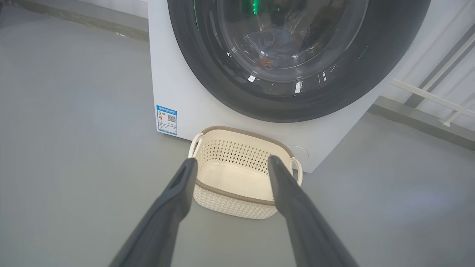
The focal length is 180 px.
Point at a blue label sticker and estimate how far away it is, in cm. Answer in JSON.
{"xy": [166, 120], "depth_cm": 57.8}
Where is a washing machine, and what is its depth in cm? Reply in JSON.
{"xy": [166, 82], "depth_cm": 48.8}
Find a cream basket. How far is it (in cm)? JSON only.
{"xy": [233, 200], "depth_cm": 40.4}
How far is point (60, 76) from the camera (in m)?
0.685
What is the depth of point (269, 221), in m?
0.493
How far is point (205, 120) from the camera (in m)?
0.556
